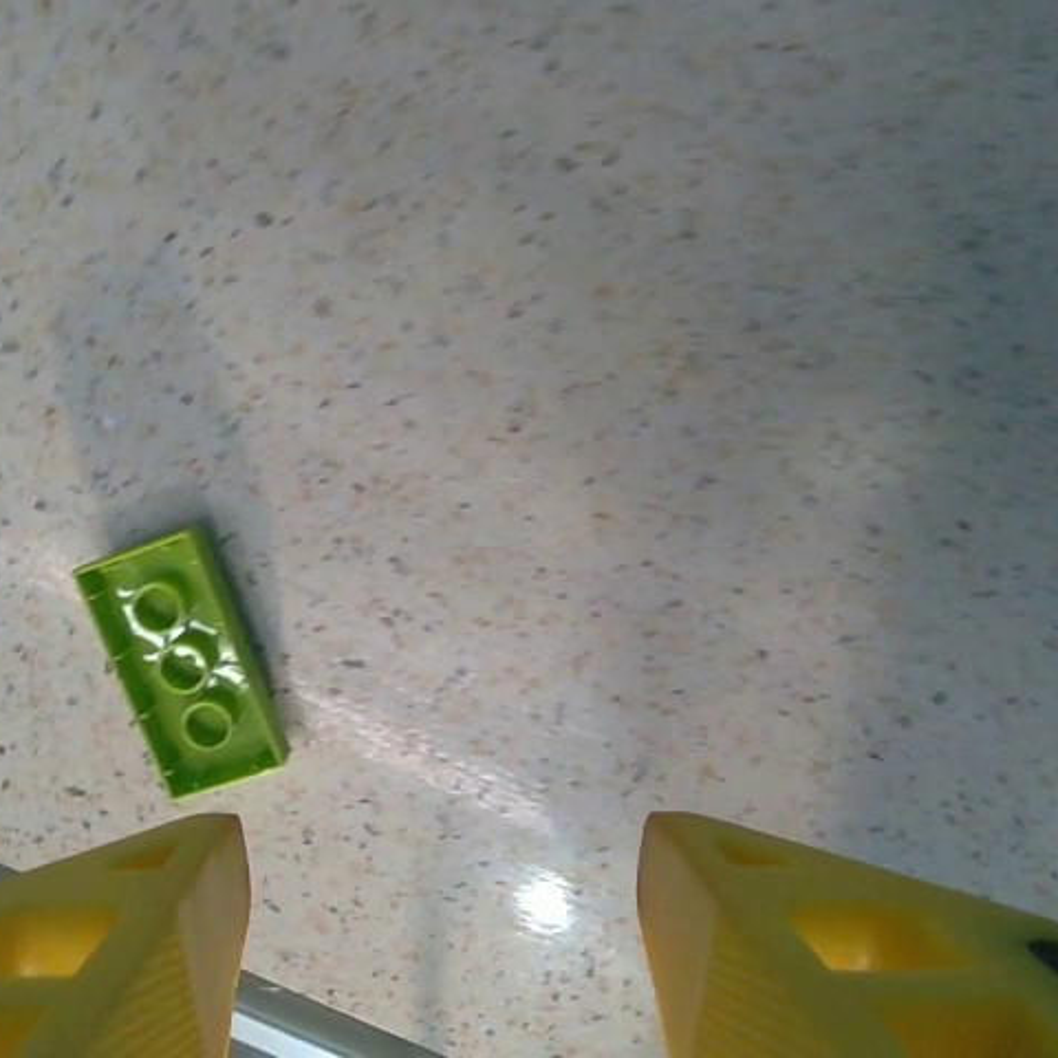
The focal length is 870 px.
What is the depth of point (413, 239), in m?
0.20
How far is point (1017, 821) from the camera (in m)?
0.22
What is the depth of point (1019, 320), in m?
0.20
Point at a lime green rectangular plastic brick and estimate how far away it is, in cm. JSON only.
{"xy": [157, 596], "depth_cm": 21.1}
